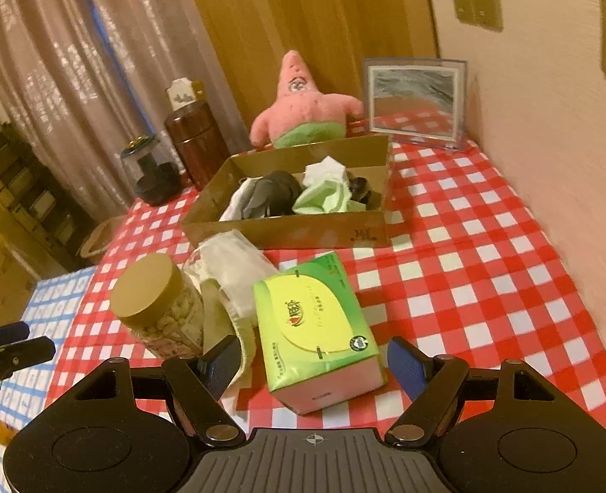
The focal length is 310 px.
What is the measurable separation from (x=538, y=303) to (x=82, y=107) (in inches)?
85.54

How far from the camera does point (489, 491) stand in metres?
0.033

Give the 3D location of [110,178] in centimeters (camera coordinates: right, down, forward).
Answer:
(-127.7, -46.4, 179.1)

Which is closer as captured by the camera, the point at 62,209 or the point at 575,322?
the point at 575,322

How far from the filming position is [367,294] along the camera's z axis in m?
0.376

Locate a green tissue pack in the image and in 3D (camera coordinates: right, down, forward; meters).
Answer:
[315,328], at (0.011, 0.070, 0.264)

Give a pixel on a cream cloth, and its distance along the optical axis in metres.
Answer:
(235, 265), 0.396 metres

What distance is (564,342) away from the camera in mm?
241

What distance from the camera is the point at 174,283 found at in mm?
309

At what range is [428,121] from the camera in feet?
1.771

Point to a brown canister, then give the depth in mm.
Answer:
[197,142], 625 mm

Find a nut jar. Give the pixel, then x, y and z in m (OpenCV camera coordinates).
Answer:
(159, 303), at (-0.145, 0.055, 0.293)

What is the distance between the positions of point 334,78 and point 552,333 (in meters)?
0.662

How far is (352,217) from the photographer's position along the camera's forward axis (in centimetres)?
39.7

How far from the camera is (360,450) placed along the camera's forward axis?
0.049 metres

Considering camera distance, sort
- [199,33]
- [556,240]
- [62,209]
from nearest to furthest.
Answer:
1. [556,240]
2. [199,33]
3. [62,209]

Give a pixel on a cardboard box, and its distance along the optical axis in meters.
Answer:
(282, 229), 0.444 meters

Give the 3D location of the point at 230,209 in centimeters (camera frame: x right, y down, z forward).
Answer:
(-11.7, -6.0, 50.4)

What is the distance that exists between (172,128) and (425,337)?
61.5cm

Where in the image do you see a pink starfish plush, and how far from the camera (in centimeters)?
(303, 104), 57.8 centimeters

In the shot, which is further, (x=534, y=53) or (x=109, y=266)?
(x=109, y=266)

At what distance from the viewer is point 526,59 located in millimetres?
281

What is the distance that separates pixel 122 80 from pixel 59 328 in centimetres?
129.0
